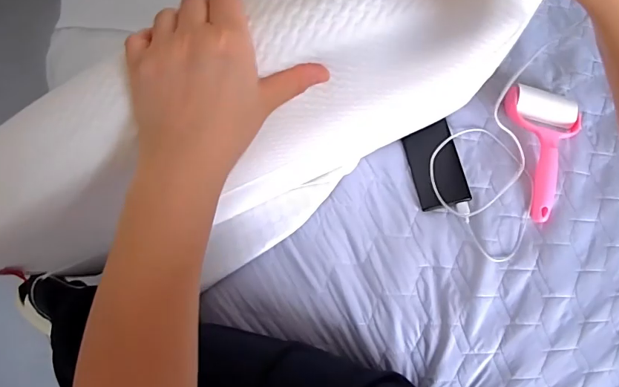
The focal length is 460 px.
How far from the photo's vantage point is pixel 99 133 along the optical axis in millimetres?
274

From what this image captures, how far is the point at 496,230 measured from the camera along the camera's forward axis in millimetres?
551

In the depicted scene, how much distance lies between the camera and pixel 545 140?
56.0cm

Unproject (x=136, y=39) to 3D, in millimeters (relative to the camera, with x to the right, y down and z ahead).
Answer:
(-117, -103, 279)

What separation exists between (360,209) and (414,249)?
8.5 centimetres

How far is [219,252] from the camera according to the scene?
56.2 cm

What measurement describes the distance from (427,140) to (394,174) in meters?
0.065

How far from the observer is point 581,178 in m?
0.580

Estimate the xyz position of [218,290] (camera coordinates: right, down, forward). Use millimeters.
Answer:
(-117, 123, 566)

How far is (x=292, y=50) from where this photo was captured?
0.936 ft

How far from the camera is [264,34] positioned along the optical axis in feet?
0.926

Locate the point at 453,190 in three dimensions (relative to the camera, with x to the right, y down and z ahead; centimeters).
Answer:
(18.5, -0.4, 56.6)

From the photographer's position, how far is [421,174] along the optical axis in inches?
22.77

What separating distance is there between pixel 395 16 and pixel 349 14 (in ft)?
0.103

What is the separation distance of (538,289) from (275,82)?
1.460 ft

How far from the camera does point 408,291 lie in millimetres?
545

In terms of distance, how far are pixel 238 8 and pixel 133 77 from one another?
80 mm
